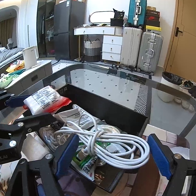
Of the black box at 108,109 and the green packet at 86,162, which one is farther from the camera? The black box.
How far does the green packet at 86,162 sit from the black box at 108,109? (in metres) Around 0.094 metres.
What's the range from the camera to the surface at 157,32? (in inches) Around 49.3 inches.
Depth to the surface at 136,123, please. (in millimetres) Around 153 millimetres.
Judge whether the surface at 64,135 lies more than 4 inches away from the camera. Yes.
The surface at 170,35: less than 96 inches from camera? Yes.
